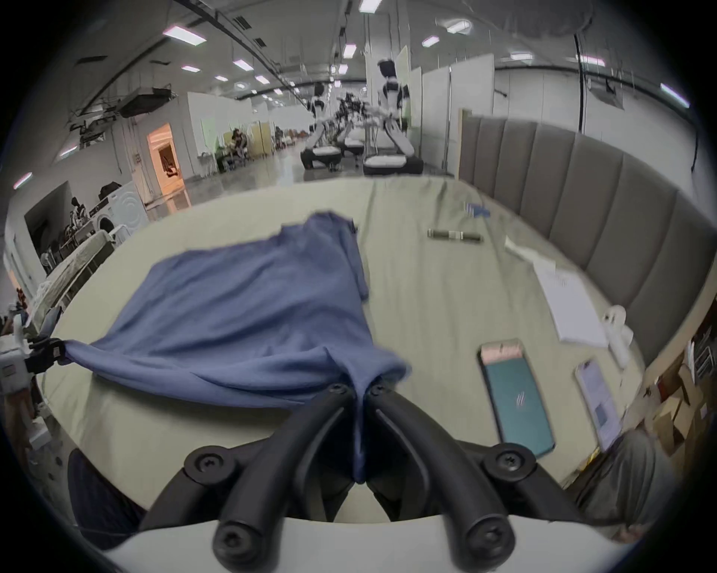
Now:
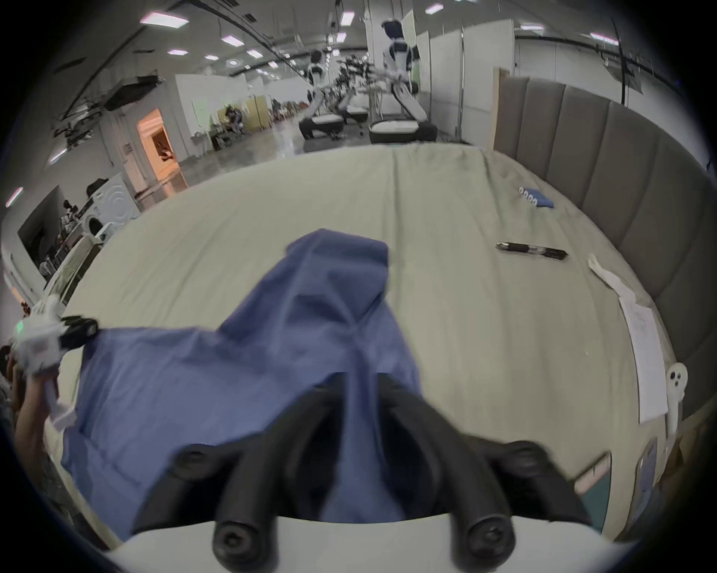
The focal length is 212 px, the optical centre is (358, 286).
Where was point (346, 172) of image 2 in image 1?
[339, 197]
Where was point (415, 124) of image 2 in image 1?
[403, 159]
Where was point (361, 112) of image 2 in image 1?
[358, 145]
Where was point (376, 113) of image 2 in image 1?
[371, 147]
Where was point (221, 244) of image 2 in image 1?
[256, 234]
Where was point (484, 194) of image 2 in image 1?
[431, 209]
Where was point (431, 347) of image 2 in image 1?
[375, 271]
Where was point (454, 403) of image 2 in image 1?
[385, 291]
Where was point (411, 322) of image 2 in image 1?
[366, 263]
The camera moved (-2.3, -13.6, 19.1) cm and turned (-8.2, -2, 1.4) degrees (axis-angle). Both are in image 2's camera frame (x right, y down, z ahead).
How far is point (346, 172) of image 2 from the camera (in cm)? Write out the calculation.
Match in image 1: (339, 197)
Lens distortion: too large to triangulate
Estimated depth: about 46.2 cm
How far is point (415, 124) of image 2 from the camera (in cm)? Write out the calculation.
Match in image 1: (403, 159)
Lens distortion: too large to triangulate
Estimated depth: about 167.1 cm
